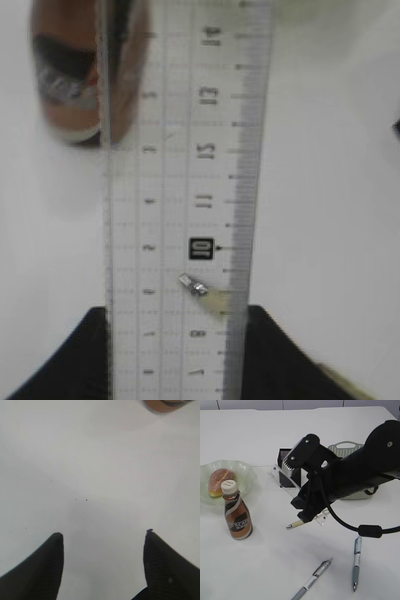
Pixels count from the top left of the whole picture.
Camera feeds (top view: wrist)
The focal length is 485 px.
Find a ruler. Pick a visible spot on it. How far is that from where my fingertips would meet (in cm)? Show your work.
Where the fingertips would meet: at (172, 320), depth ≈ 12.1 cm
Ruler: at (185, 198), depth ≈ 9.5 cm
Ahead = object depth − fingertip depth = 9.5 − 12.1 = -2.6 cm
Right of the fingertips ≈ 0.3 cm
Down from the fingertips ≈ -2.9 cm
Straight-line distance = √(ahead² + right² + down²) = √((-2.6)² + 0.3² + (-2.9)²) = 3.9 cm
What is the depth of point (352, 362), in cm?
27.8
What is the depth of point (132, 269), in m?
0.10
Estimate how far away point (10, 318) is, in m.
0.26
